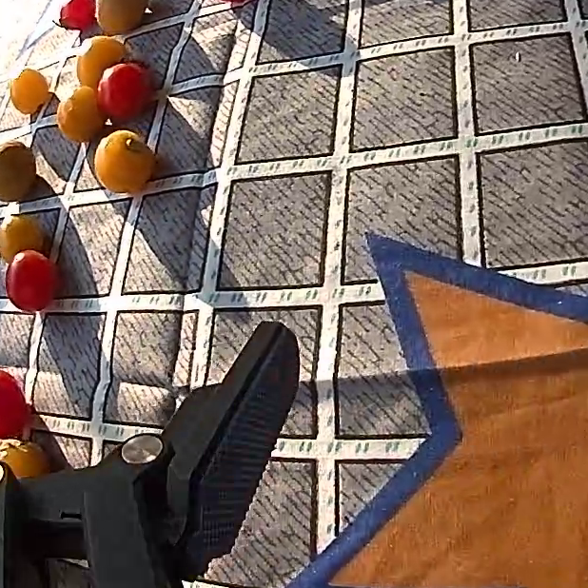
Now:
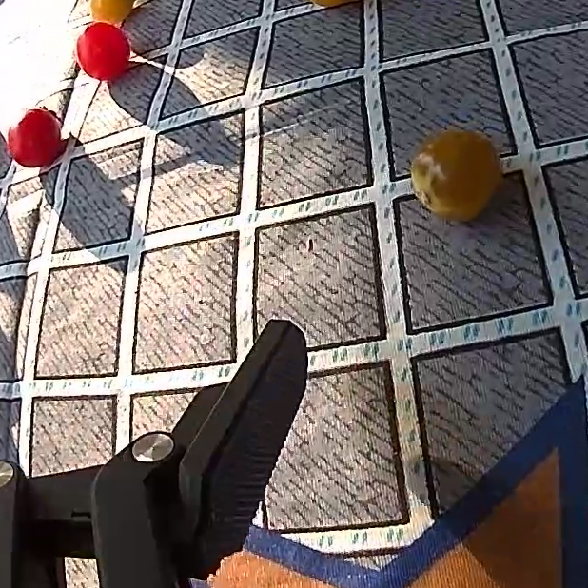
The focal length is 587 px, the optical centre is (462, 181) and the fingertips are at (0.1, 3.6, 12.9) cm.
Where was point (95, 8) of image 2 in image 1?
out of view
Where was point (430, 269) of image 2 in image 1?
out of view
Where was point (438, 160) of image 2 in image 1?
out of view
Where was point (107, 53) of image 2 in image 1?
out of view
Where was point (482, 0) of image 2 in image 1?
out of view
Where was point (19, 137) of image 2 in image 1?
out of view
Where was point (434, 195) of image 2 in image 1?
out of view
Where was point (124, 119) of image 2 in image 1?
out of view
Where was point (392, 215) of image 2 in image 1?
[585, 41]
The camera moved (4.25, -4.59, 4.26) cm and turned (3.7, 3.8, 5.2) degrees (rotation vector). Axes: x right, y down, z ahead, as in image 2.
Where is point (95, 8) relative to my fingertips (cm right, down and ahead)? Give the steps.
Same point in image 1: out of view, so can't triangulate
Depth: about 21.1 cm
Right of the camera: about -16.0 cm
Down from the camera: about -7.6 cm
Offset = (right, down, depth) - fingertips = (-16.0, -7.6, 21.1) - (0.1, 3.6, 12.9) = (-16.1, -11.2, 8.2) cm
Would closing now pinch that exact spot? no
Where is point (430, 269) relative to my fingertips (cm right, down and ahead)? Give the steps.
Same point in image 1: out of view, so can't triangulate
Depth: about 14.0 cm
Right of the camera = (x - centre x) * depth / focal length = (430 - 462) * 14.0 / 587 = -0.8 cm
Down from the camera = (y - centre y) * depth / focal length = (269 - 181) * 14.0 / 587 = 2.1 cm
Offset = (right, down, depth) - fingertips = (-0.8, 2.1, 14.0) - (0.1, 3.6, 12.9) = (-0.9, -1.5, 1.1) cm
Would closing now pinch that exact spot? maybe
